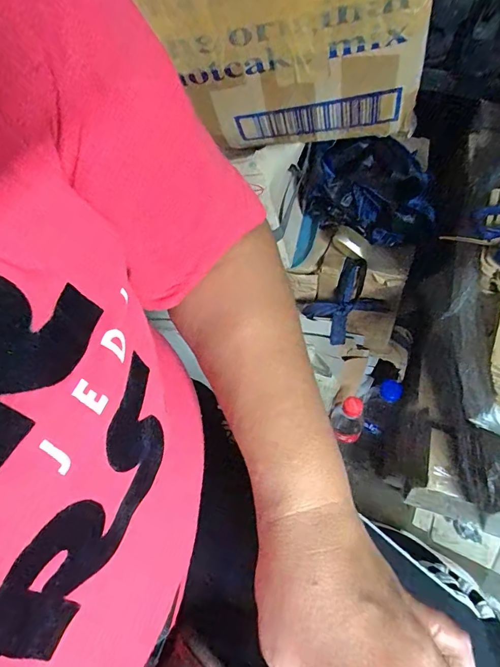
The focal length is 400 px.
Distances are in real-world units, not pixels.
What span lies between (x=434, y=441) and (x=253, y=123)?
0.46 meters

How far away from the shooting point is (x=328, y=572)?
0.597ft

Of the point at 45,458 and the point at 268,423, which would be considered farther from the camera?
the point at 268,423

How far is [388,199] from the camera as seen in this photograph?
0.49 metres

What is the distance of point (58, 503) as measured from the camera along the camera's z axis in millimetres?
135

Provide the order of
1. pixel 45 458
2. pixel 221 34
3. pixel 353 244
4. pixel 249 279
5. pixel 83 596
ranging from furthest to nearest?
pixel 353 244 > pixel 221 34 > pixel 249 279 > pixel 83 596 > pixel 45 458

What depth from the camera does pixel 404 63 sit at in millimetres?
338

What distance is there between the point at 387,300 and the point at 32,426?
0.47m

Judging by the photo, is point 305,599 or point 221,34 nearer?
point 305,599

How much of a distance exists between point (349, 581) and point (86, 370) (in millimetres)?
149

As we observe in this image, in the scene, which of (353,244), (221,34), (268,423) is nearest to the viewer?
(268,423)

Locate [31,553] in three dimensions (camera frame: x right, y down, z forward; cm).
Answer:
(-7.1, 7.2, 13.0)

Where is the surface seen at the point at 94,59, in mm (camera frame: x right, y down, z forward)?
(-57, -100, 145)

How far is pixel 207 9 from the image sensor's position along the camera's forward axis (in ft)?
1.01

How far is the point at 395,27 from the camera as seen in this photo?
31.3 cm

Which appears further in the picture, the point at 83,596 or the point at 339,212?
the point at 339,212

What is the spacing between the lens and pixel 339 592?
178 mm

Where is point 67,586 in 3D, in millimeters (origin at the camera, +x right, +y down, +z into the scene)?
(-69, 96, 151)

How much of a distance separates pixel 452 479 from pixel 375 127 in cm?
44.3

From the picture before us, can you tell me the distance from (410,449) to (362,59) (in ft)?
1.78

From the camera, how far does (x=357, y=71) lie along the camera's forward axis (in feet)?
1.14

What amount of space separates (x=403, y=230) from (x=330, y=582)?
1.447 feet

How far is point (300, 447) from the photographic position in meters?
0.21
